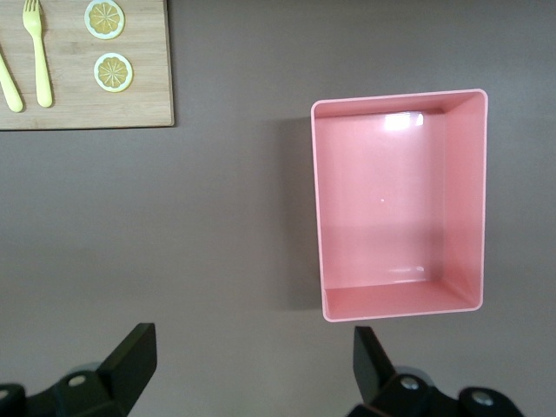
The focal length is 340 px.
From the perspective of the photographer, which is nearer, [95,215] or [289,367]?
[95,215]

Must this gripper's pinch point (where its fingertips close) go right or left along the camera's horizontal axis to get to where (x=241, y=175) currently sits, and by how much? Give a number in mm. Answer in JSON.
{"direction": "left", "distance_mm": 53}

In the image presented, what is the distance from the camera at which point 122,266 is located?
590 mm

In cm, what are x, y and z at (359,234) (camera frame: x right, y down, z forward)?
(13.6, 4.3, 58.0)

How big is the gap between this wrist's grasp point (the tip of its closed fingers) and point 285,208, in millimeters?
416

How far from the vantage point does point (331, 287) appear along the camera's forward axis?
1.948ft

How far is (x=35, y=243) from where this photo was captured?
1.911 feet

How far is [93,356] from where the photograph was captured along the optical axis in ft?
2.023

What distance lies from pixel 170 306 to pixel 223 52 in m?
0.443

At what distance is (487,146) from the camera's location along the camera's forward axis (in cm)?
55.9

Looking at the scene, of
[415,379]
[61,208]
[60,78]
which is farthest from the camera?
[61,208]

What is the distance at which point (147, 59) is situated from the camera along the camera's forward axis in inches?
20.62

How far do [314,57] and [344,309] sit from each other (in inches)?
15.79

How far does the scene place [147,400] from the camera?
0.631 meters

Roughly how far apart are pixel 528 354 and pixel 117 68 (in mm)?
874

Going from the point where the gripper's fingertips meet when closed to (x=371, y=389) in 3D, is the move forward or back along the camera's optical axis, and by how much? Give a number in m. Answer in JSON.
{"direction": "back", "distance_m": 0.045}

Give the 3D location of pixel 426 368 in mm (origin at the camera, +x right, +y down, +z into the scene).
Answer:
(274, 297, 622)

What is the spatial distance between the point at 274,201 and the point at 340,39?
28.2 centimetres

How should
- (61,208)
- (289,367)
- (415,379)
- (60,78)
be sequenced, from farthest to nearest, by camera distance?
(289,367)
(61,208)
(60,78)
(415,379)

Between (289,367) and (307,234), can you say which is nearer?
(307,234)

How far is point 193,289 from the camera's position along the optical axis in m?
0.597

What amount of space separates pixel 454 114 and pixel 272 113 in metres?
0.288

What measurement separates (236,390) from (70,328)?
325 mm

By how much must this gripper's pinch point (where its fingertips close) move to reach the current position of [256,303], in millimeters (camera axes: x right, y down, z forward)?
(-31, 108, 437)

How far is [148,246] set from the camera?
0.584 metres

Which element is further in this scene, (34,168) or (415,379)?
(34,168)

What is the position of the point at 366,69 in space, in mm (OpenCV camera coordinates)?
(139, -227, 539)
